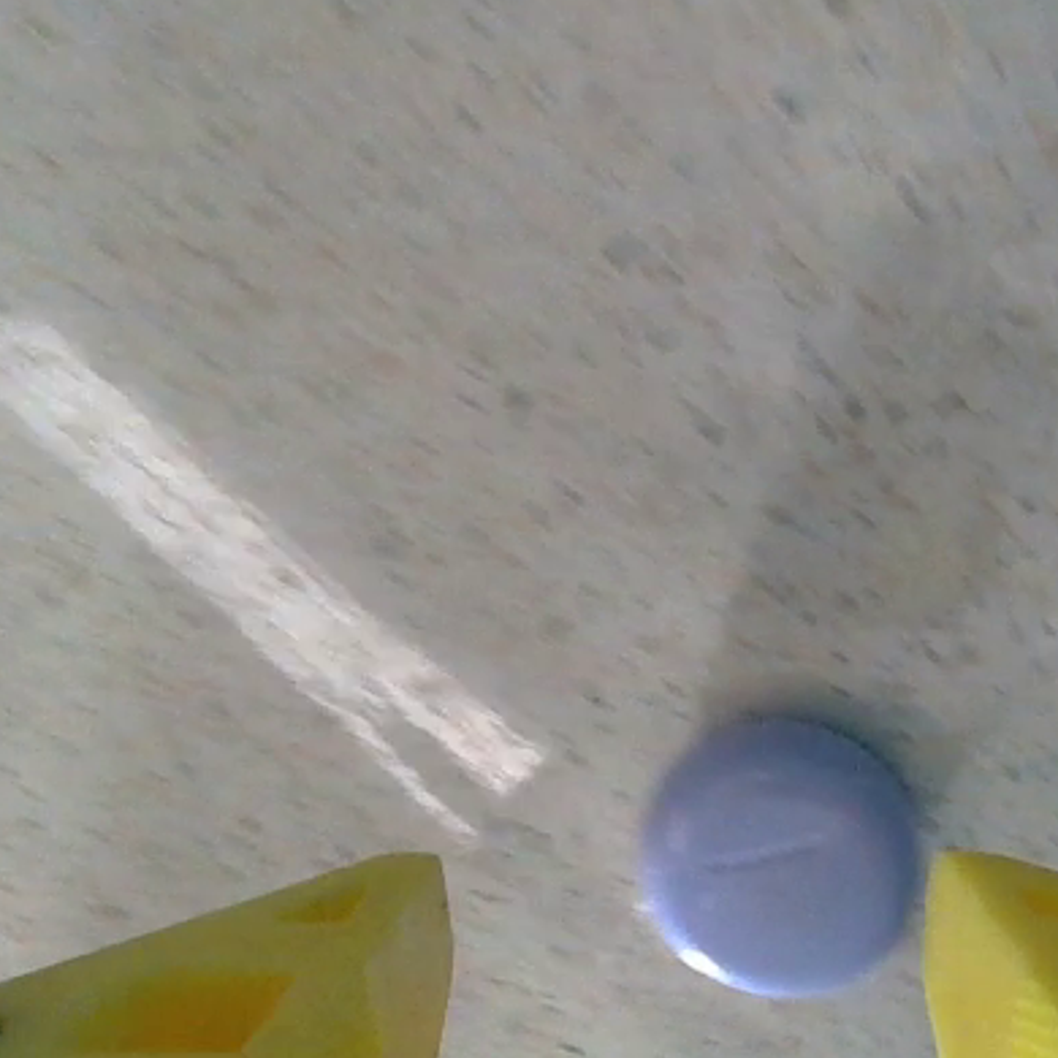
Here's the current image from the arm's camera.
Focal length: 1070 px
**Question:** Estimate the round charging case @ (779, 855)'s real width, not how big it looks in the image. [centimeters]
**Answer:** 4.8 centimeters, roughly.

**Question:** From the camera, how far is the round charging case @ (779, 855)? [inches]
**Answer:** It's about 7.0 inches away.

